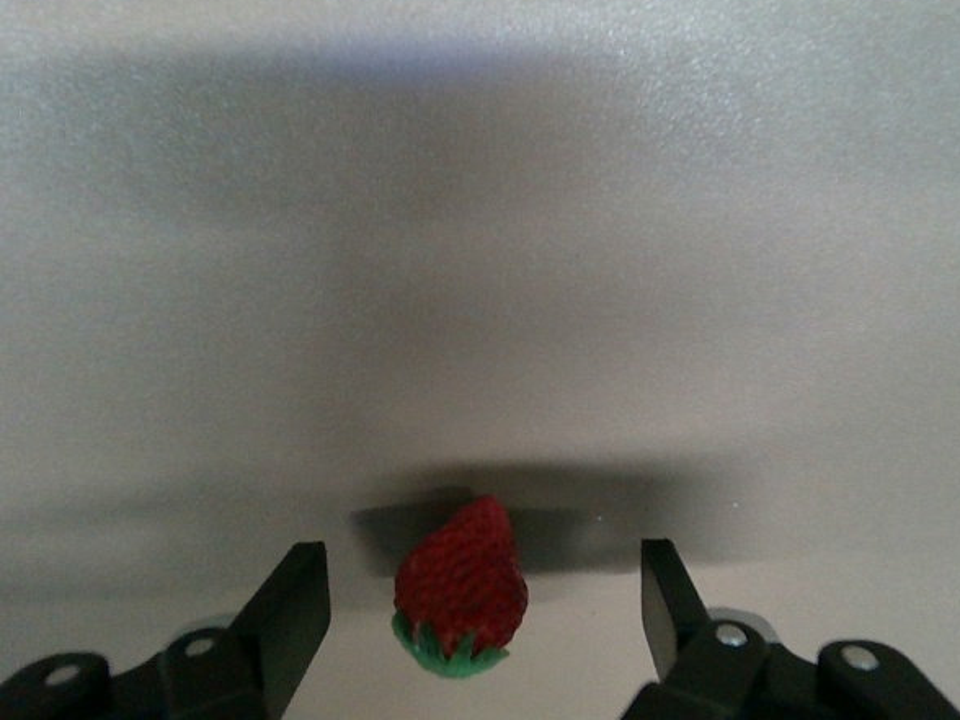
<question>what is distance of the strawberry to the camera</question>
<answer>Approx. 13.5 cm.</answer>
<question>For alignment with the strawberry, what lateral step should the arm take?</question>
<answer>0.3 cm left.</answer>
